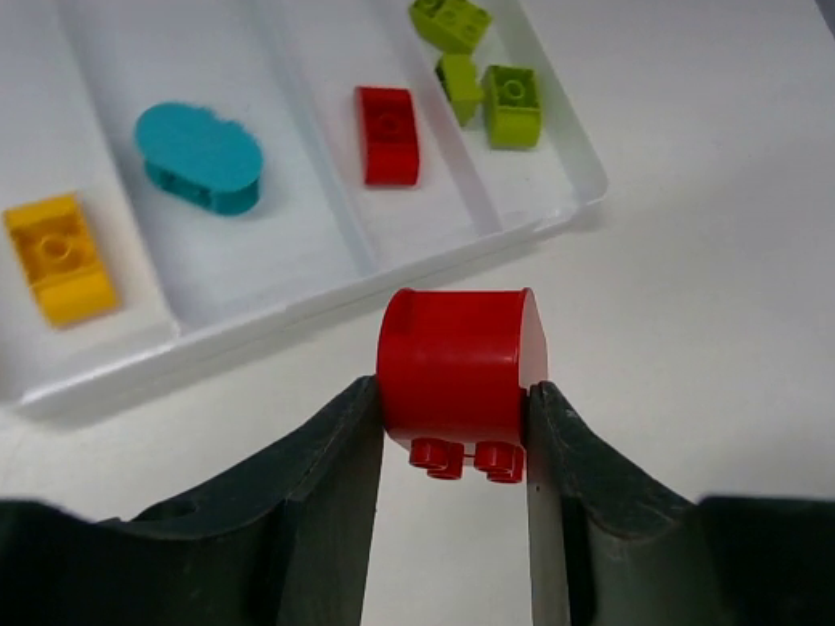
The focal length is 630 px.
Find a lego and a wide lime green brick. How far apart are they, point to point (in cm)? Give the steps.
Lego: pixel (48, 231), depth ≈ 29.6 cm
Wide lime green brick: pixel (455, 68), depth ≈ 37.6 cm
Difference across the image ≈ 22.1 cm
Depth difference = 37.6 - 29.6 = 8.0 cm
Distance = sqrt(difference across the image^2 + depth difference^2) = sqrt(22.1^2 + 8.0^2) = 23.5 cm
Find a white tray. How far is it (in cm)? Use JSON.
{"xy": [95, 24], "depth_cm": 34.4}
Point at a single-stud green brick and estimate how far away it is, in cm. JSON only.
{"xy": [443, 16], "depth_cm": 39.2}
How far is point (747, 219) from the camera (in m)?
0.463
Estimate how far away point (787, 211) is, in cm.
47.7
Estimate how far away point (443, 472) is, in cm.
15.3
